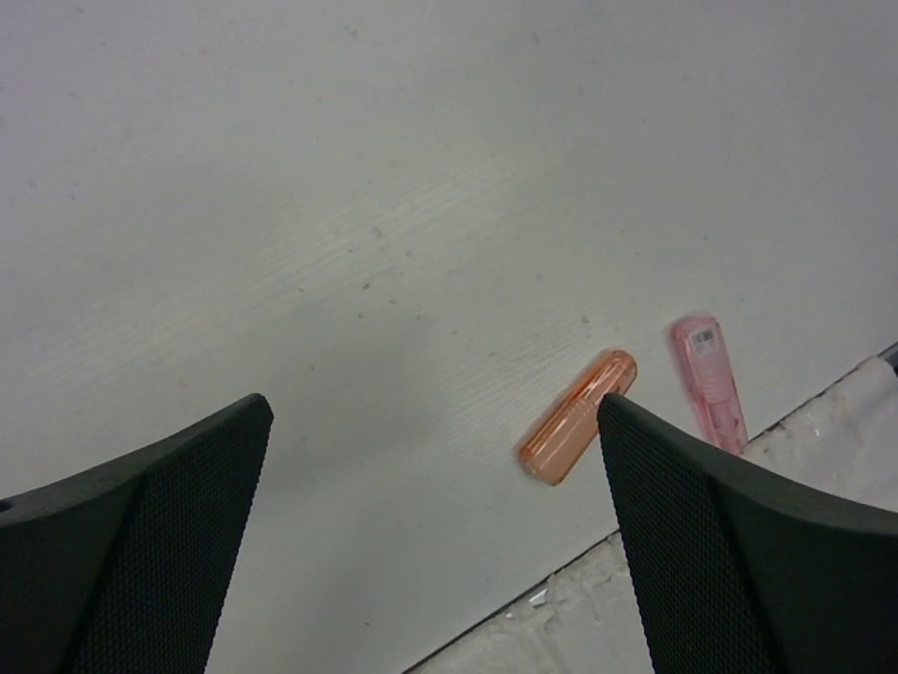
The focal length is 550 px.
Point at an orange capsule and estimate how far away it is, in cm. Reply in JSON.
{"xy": [575, 437], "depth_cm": 29.1}
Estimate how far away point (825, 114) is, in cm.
34.0
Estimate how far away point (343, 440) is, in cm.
27.9
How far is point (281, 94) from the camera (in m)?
0.276
